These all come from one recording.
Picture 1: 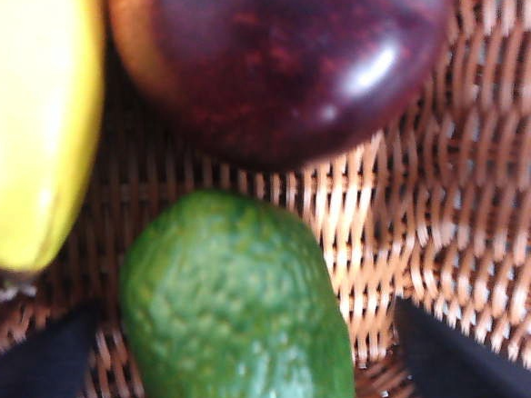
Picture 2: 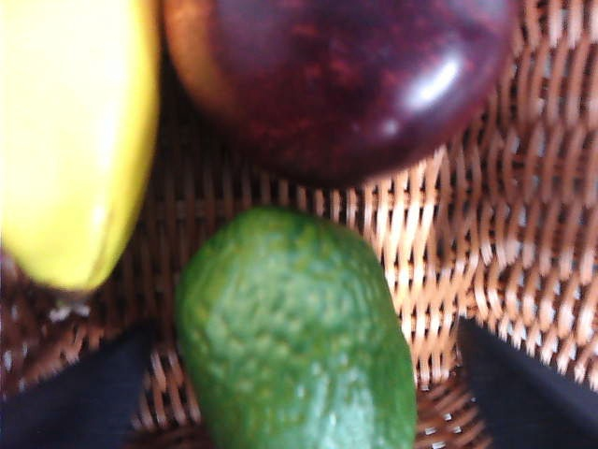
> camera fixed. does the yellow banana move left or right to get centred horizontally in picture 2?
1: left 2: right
2
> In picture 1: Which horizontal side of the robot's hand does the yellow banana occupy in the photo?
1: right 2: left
2
